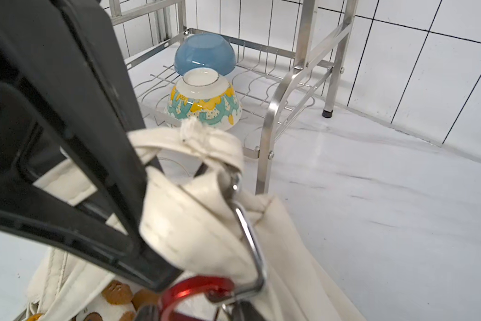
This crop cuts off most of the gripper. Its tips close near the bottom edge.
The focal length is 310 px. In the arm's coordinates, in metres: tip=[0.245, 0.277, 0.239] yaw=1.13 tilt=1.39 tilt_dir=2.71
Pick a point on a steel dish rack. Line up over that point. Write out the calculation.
Steel dish rack: pixel (295, 75)
Spot straight below the gripper: (197, 319)
Offset right in the image ≈ 0.104 m
Offset up in the image ≈ 0.268 m
Image right, in the arm's axes = (cos(yaw), sin(yaw)) = (cos(1.13), sin(1.13)) = (0.427, 0.904)
Image up, in the arm's axes = (-sin(yaw), cos(yaw)) = (-0.904, 0.427)
Move = offset right * image right + offset up * image up = 0.104 * (0.427, 0.904) + 0.268 * (-0.904, 0.427) = (-0.198, 0.208) m
Target = tip + move = (0.245, 0.277) + (-0.198, 0.208) = (0.047, 0.485) m
Distance to move = sqrt((-0.198)^2 + 0.208^2) = 0.287 m
Already lined up (within 0.02 m)? 0.287 >= 0.02, so no
